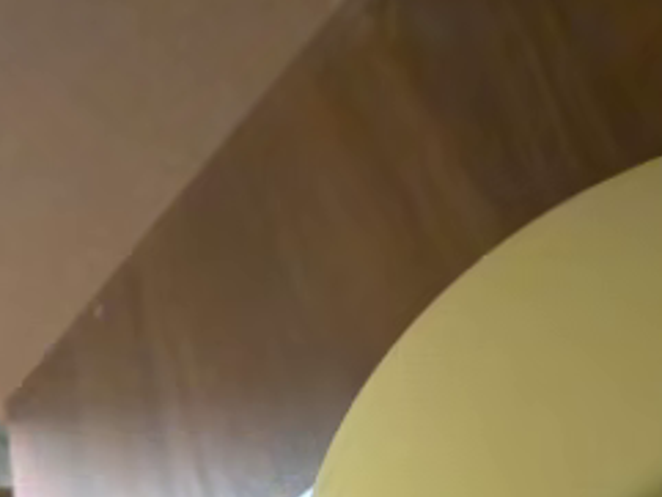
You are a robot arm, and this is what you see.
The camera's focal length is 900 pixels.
how far the spot at pixel (x=70, y=108) from the spot at pixel (x=190, y=9)
(in cm) Roughly is fine.

8 cm

distance camera the spot at pixel (x=190, y=9)
(in cm) Roughly is fine.

44 cm

Tell me if the spot at pixel (x=248, y=229) is beyond 95 cm from the camera.

No

If you measured straight from the spot at pixel (x=122, y=111) to the spot at pixel (x=48, y=64) with a ruler, what would you get (cm)? Roughly is fine.

5 cm

Could you work out the distance between the spot at pixel (x=248, y=229) and the spot at pixel (x=113, y=273) (cm)? Roughly is fine.

12 cm

Which is farther from the spot the photo was taken from, the spot at pixel (x=141, y=311) or the spot at pixel (x=48, y=64)?

The spot at pixel (x=141, y=311)

